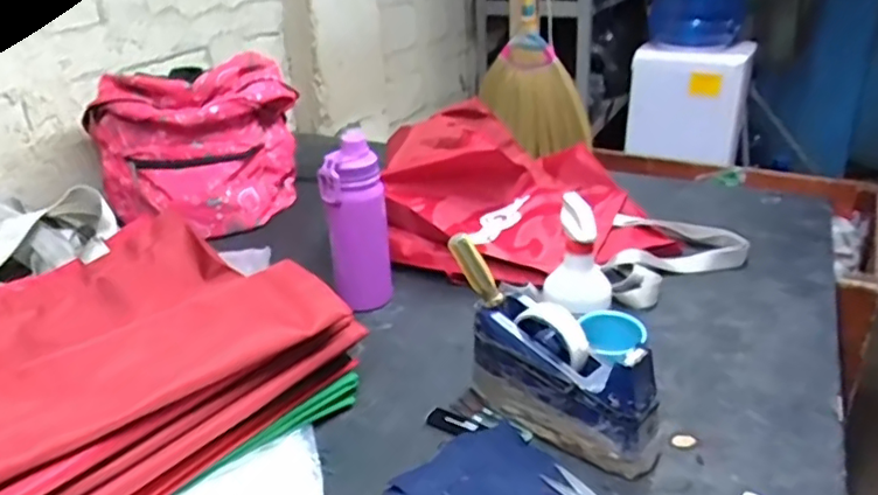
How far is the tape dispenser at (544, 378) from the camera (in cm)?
67.3
